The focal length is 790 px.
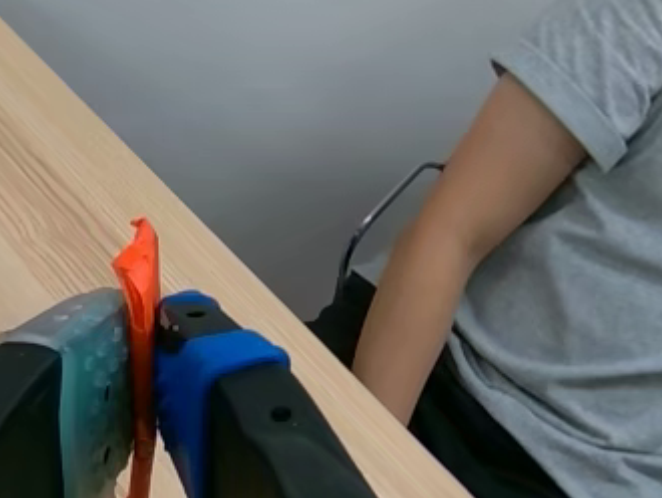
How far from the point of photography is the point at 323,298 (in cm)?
124.8

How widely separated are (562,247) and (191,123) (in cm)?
48.9

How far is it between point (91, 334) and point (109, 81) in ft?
2.981

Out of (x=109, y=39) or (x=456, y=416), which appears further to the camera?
(x=109, y=39)

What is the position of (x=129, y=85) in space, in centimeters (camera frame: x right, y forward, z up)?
(-24.9, 96.1, 20.2)

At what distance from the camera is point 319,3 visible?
36.04 inches

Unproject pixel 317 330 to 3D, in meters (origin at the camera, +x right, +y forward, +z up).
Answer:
(-0.016, 0.871, -0.090)

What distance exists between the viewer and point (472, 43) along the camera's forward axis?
96.5 cm

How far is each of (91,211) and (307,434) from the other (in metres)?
0.537

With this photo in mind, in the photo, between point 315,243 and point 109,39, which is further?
point 315,243

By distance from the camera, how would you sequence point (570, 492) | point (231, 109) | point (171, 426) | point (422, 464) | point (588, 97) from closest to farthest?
1. point (171, 426)
2. point (422, 464)
3. point (588, 97)
4. point (570, 492)
5. point (231, 109)

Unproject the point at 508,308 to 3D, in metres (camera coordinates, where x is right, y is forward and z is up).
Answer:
(0.168, 0.784, -0.058)

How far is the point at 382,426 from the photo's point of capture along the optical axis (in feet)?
1.826

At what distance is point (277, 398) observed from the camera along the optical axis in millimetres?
93

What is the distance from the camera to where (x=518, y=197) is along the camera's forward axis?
2.456ft

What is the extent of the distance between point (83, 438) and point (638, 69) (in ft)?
2.222

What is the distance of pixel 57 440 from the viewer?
0.313 ft

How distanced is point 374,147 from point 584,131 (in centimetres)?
38.4

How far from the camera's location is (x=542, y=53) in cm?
72.0

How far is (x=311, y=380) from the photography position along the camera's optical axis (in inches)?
22.08

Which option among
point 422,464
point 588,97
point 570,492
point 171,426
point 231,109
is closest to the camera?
point 171,426

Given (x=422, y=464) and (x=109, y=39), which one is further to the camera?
(x=109, y=39)

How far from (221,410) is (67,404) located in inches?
0.82
